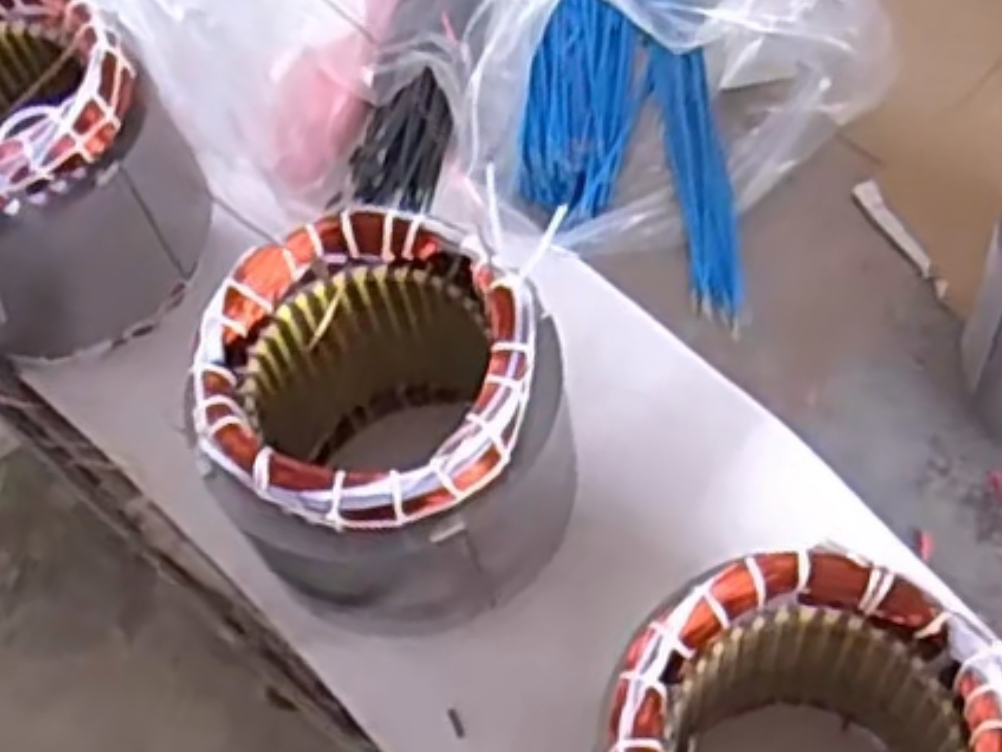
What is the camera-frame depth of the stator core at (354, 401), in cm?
59.8
